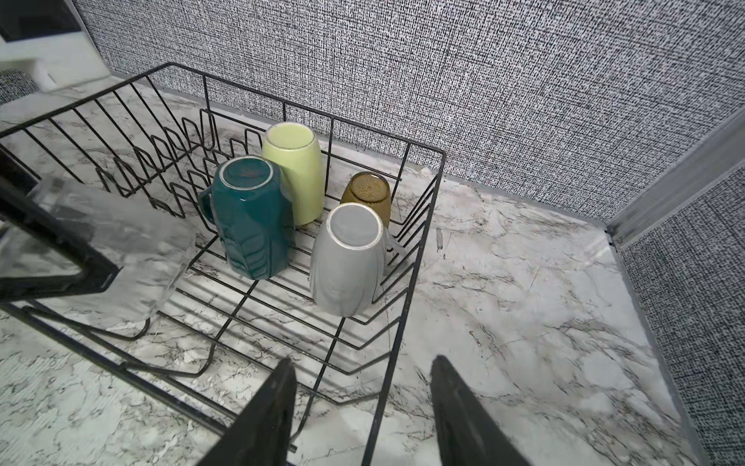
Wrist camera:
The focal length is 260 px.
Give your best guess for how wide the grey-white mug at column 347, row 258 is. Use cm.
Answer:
7.1 cm, roughly.
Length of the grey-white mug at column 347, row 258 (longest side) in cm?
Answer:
About 11.5 cm, I think.
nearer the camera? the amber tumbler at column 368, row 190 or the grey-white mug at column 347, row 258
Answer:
The closer one is the grey-white mug.
